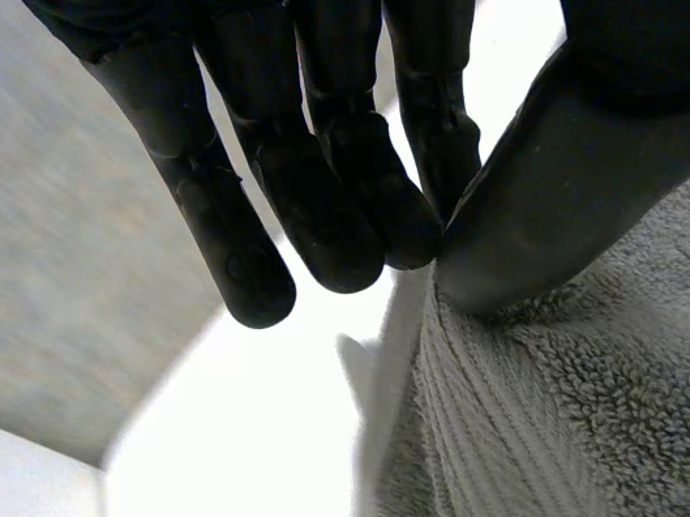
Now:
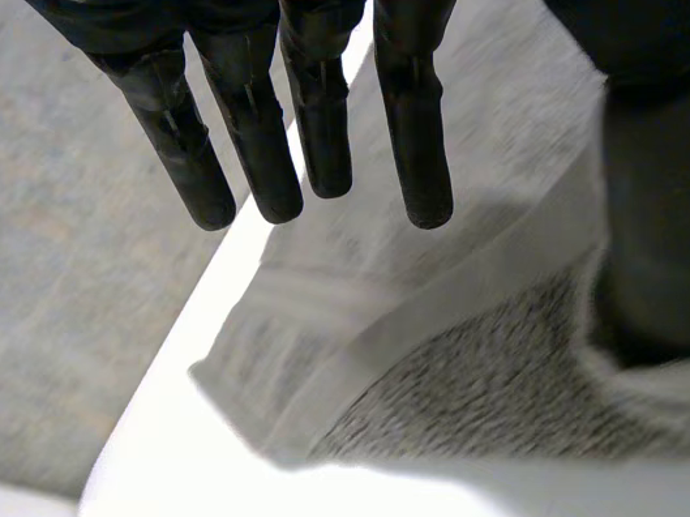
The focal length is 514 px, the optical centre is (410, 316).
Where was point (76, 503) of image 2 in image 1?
[96, 468]
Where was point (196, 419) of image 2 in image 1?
[240, 422]
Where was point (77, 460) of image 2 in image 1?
[103, 429]
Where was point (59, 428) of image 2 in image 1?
[93, 399]
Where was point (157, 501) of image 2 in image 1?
[197, 488]
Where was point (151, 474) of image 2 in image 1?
[189, 461]
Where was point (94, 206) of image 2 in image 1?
[164, 208]
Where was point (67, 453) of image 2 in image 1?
[95, 422]
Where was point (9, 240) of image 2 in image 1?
[86, 227]
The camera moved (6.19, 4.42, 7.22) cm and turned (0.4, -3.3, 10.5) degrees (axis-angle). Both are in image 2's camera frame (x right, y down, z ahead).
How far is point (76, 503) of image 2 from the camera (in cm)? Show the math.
Match in image 1: (96, 468)
Lens distortion: small
With the camera's turn undone = (96, 468) rotated by (-0.4, 3.3, -10.5) degrees = (166, 518)
Parallax in x = 166 - 76 = 90 px
Pixels from centre = 166 - 410 = -244 px
Depth = (focal length * move right - pixels from centre * move ahead) / parallax = (514 * 6.19 - (-244) * 7.22) / 90 = (3181.66 - (-1761.68)) / 90 = 4943.34 / 90 = 54.9 cm
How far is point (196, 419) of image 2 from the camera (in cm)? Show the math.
Match in image 1: (240, 422)
Lens distortion: small
With the camera's turn undone = (240, 422) rotated by (-0.4, 3.3, -10.5) degrees = (294, 450)
Parallax in x = 294 - 196 = 98 px
Pixels from centre = 294 - 410 = -116 px
Depth = (focal length * move right - pixels from centre * move ahead) / parallax = (514 * 6.19 - (-116) * 7.22) / 98 = (3181.66 - (-837.52)) / 98 = 4019.18 / 98 = 41.0 cm
